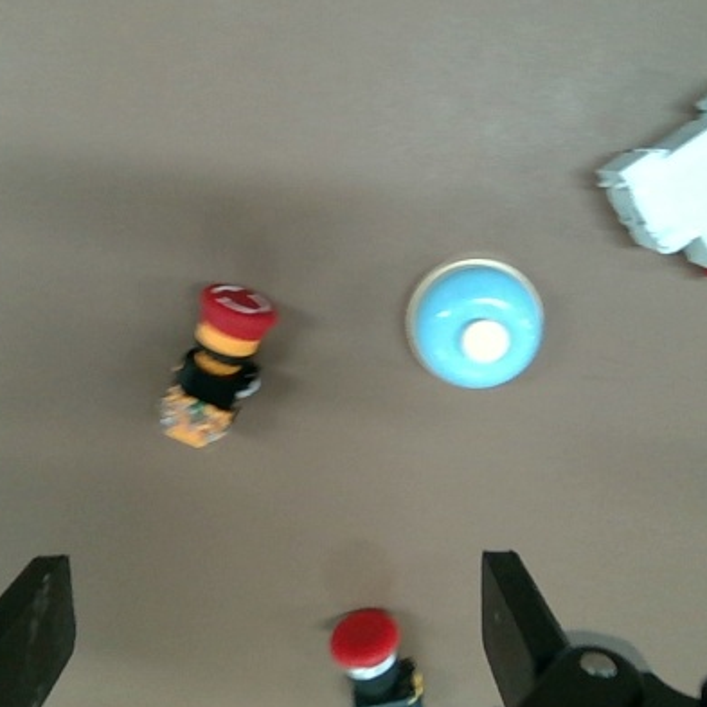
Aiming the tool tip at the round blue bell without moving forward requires 82 millimeters right and 37 millimeters up.
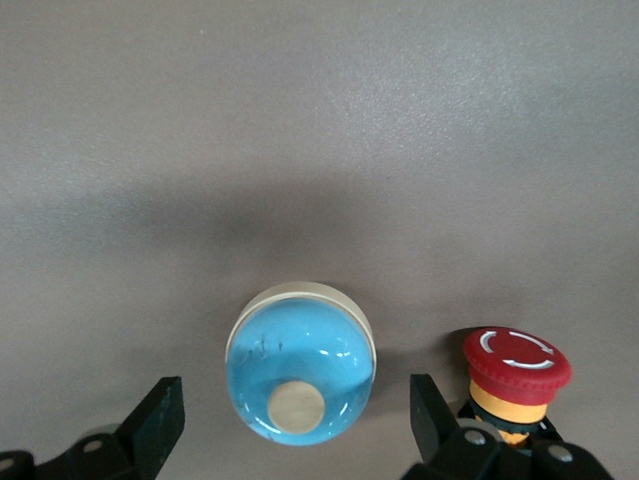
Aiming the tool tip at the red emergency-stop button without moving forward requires 81 millimeters right and 14 millimeters up.
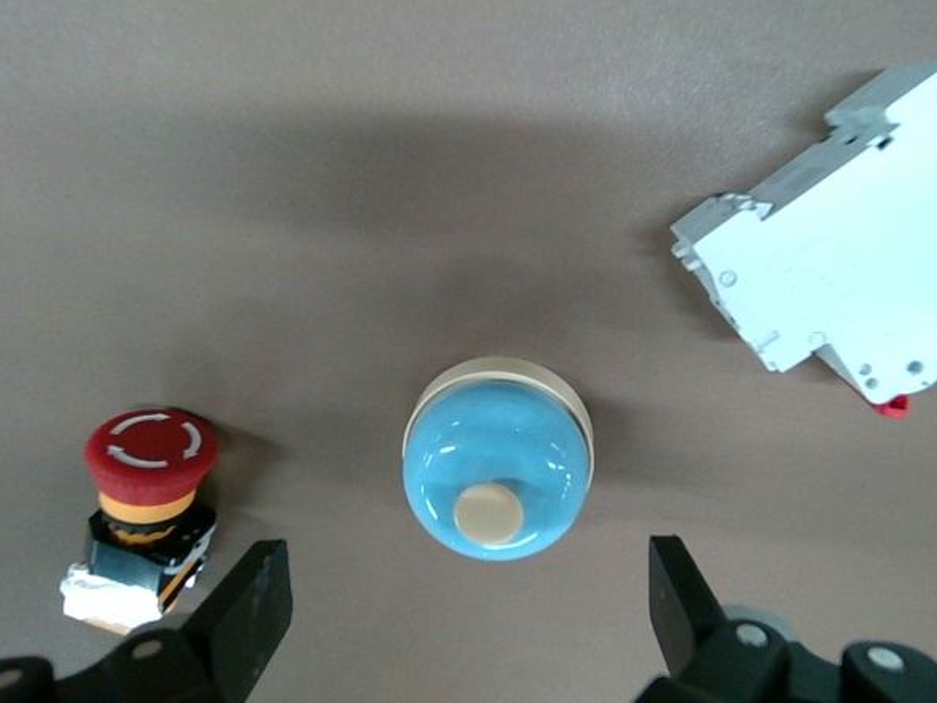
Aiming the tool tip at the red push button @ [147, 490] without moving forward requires 101 millimeters left and 6 millimeters up.
